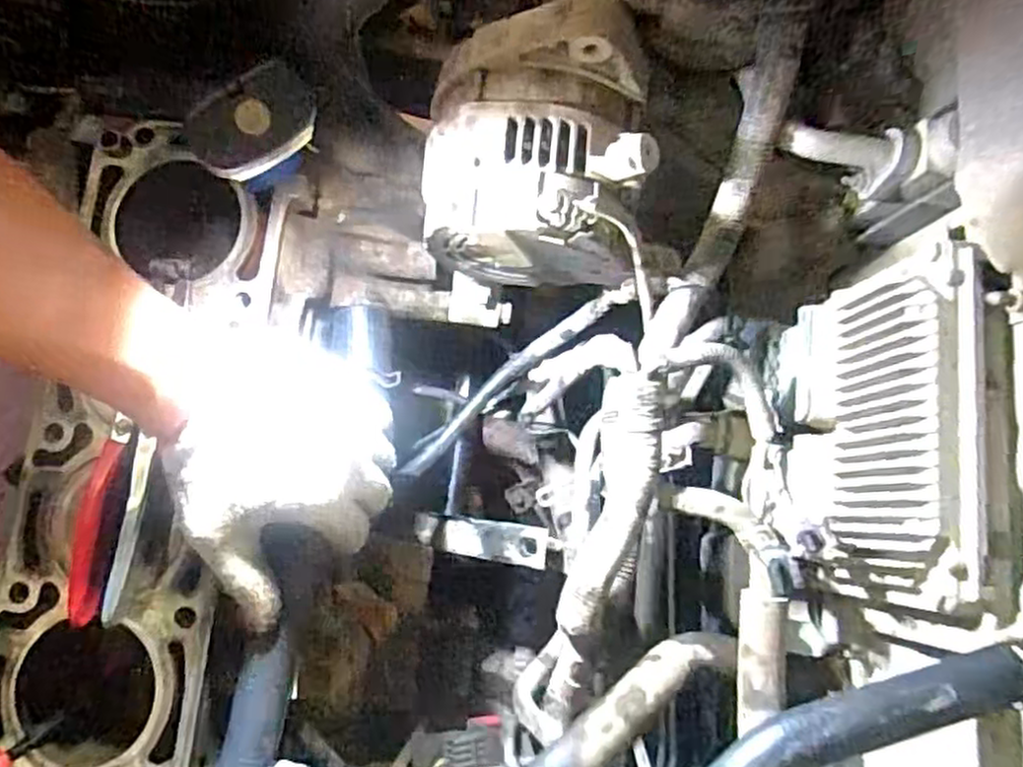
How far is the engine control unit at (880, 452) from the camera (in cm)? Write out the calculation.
Edge pixels: (947, 237), (957, 619)
Actual size: about 20.7 cm
Size in pixels = sqrt((957 - 947)^2 + (619 - 237)^2) = 382 px
Focal length: about 740 px
Distance = focal length * actual size / size in pixels = 740 * 20.7 / 382 = 40.1 cm
